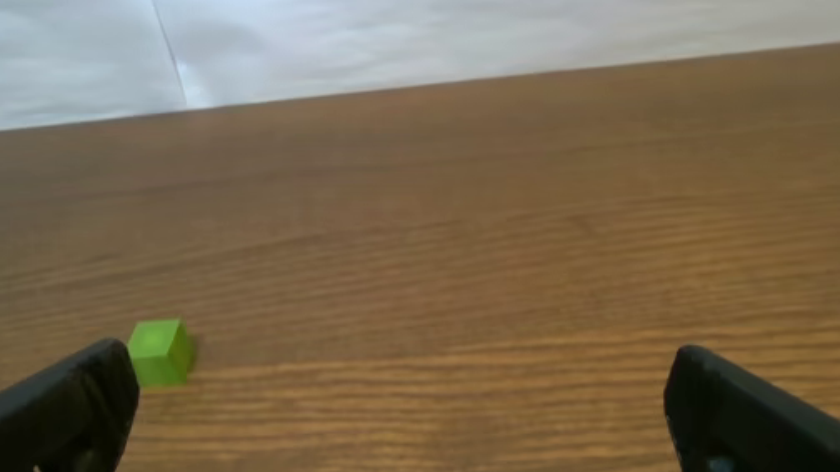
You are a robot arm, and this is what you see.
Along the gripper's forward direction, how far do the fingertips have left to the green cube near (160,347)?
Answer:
Around 0.128 meters forward.
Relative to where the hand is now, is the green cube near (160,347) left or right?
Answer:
Left, I think.
